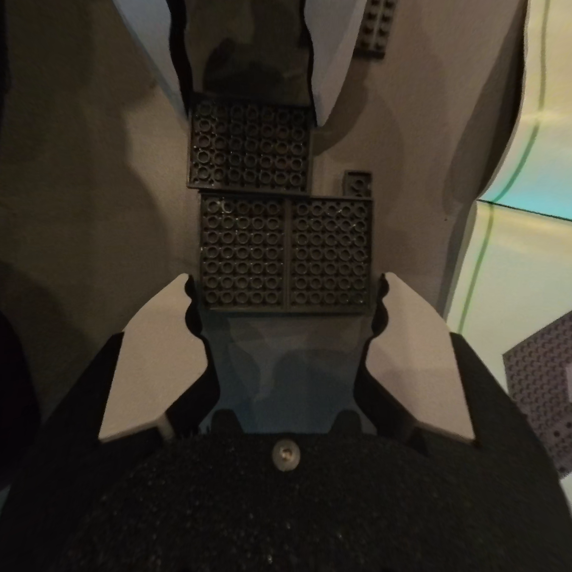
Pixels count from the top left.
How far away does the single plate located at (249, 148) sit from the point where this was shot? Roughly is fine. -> approximately 13 centimetres
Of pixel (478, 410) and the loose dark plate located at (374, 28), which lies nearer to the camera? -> pixel (478, 410)
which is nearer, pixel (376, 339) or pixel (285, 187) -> pixel (376, 339)
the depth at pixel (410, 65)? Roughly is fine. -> approximately 14 centimetres
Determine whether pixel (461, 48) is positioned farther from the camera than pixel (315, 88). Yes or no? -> yes
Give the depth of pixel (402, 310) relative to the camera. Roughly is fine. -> approximately 9 centimetres
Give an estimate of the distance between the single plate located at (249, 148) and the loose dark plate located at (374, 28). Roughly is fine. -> approximately 10 centimetres
